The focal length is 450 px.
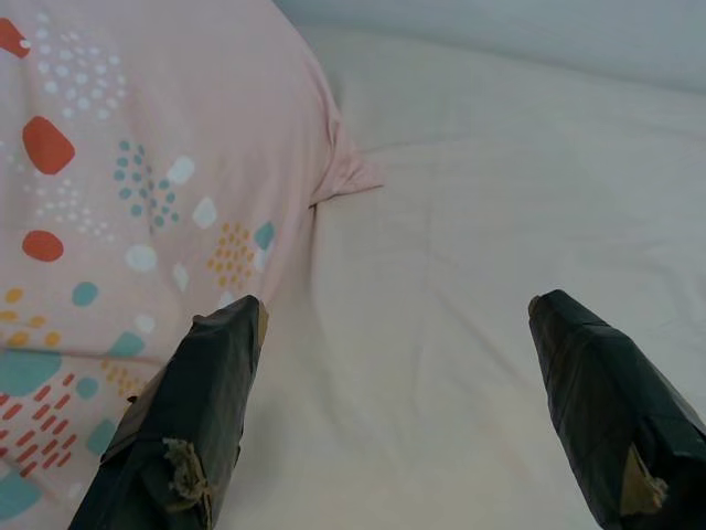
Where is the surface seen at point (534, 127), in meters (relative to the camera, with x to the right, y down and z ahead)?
(0.242, -0.174, 0.598)

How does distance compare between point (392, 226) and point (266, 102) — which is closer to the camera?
point (266, 102)

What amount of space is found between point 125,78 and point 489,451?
1.262ft

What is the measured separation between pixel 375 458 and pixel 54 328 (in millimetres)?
241

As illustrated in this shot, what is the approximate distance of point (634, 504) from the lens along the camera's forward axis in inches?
2.58

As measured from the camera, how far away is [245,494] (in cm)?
33.1

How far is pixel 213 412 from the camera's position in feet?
0.229

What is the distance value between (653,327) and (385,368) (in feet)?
0.863

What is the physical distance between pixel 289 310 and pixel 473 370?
17.7cm

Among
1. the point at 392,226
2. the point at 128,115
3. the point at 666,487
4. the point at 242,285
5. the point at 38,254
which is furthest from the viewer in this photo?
the point at 392,226

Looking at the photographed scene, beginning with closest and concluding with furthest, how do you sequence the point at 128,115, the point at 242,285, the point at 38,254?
the point at 38,254, the point at 128,115, the point at 242,285

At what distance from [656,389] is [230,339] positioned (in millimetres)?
71

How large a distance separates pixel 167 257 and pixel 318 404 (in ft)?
0.564

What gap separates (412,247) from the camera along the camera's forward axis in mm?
471

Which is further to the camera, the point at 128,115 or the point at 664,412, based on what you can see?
the point at 128,115

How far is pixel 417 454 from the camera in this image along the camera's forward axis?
34.9cm

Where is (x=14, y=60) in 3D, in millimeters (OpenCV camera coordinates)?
(-193, -111, 250)

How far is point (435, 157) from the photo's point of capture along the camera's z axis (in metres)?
0.557

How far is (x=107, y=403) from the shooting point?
0.248 m

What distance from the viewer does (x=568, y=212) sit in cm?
50.7

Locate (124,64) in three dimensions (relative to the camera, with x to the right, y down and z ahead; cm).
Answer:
(-15.8, -13.1, 30.2)

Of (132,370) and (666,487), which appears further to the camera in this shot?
(132,370)

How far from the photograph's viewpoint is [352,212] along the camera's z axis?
1.640 feet
